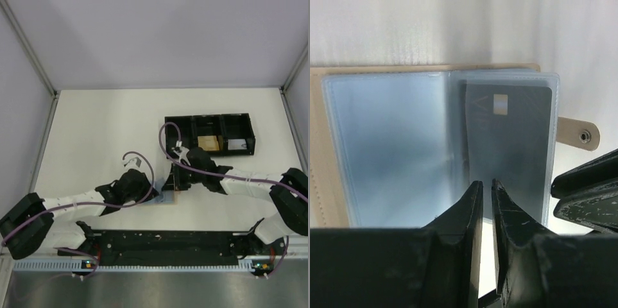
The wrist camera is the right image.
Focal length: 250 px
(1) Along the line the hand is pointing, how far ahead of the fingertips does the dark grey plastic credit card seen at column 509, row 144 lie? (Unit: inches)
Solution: 0.6in
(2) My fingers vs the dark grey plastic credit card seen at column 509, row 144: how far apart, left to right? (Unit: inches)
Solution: right 0.5in
